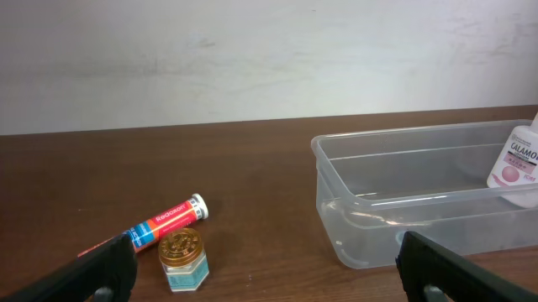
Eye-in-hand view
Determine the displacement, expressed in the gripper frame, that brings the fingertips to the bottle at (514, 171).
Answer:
0.308 meters right / 0.100 meters down / 0.224 meters forward
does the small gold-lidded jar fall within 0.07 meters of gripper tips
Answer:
no
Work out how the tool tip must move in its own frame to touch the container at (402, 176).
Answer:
0.182 meters right / 0.124 meters down / 0.251 meters forward
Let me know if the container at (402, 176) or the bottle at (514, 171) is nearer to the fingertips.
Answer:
the container
